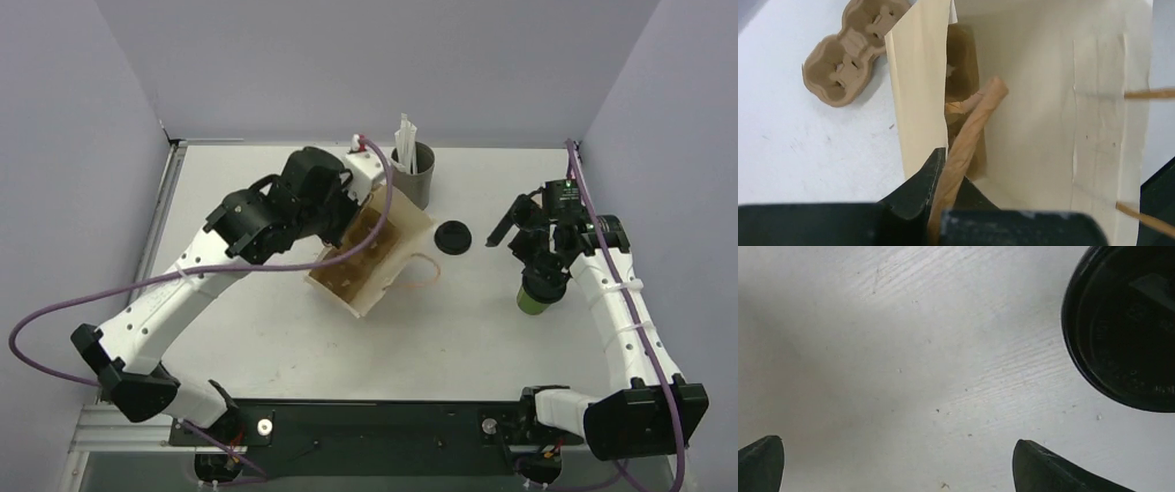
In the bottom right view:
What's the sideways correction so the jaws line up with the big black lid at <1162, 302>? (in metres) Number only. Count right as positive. 0.106
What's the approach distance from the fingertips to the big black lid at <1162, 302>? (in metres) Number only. 0.050
